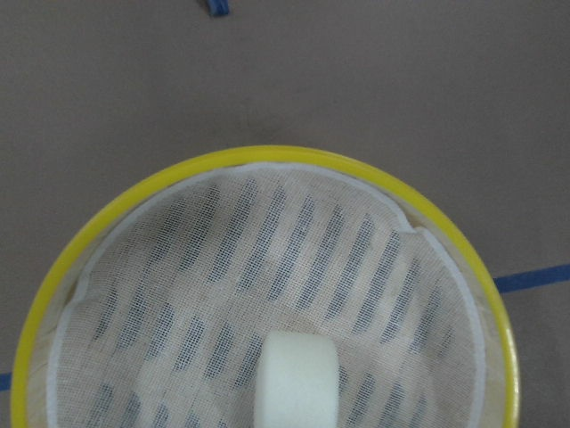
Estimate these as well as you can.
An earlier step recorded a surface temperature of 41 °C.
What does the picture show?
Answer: A round, yellow-rimmed container holding pale woven fabric with dark stripe-like marks, with a white rounded object at the bottom of the view.
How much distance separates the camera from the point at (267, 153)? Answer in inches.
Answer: 7
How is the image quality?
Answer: Dim and slightly soft
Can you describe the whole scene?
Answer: A round container with a yellow rim sits on a plain grey-brown surface, with pale, dark-marked fabric inside it. A smooth white object appears at the bottom of the view. Pieces of blue tape or similar strips are visible on the surface around the container.
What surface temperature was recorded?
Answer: 41 °C
